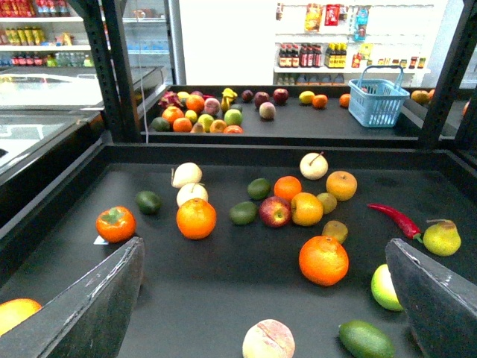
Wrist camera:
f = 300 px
The arm sets a ruler down so it separates the orange located at (x=323, y=261) from the red chilli. Which side of the ruler is the red chilli on in the image, left or right?
=> Right
If an ultrasonic sensor beside the lens pinged both, which echo would return last: the orange located at (x=323, y=261) or the lemon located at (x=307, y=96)?
=> The lemon
In the camera's view, which way would the red chilli need to slide to line up with the lemon: left or right?
=> Left
